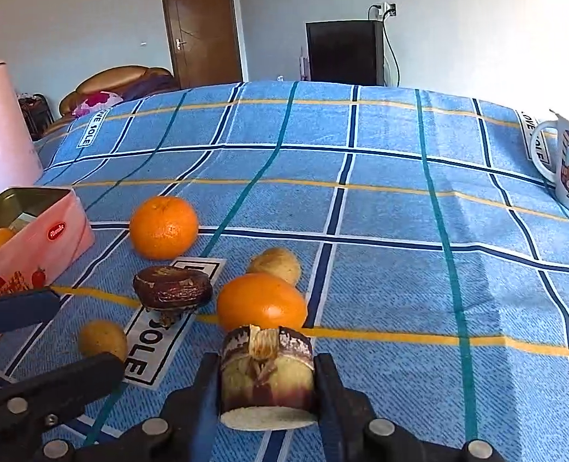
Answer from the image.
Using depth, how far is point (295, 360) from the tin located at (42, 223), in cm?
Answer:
20 centimeters
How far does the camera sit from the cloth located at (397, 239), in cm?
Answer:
21 centimeters
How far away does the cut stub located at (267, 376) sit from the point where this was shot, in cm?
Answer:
9 centimeters
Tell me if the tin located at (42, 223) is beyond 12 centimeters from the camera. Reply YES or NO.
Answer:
YES
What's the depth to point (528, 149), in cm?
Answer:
31 centimeters
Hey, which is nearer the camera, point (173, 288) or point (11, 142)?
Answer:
Point (173, 288)
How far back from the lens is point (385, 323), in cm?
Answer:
16 centimeters
